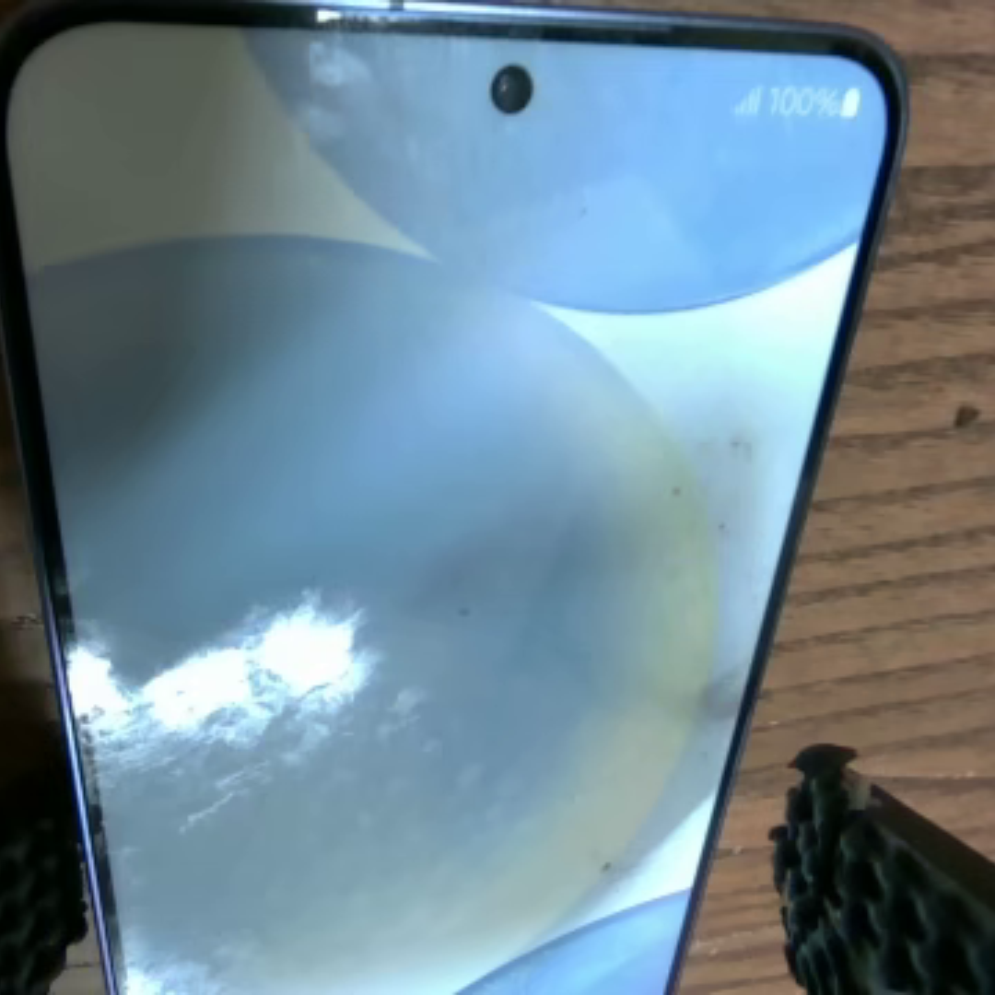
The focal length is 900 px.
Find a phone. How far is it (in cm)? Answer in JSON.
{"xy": [432, 250], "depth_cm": 7.0}
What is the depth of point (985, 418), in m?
0.108
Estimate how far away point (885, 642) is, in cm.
12.0
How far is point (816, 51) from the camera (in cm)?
7.2
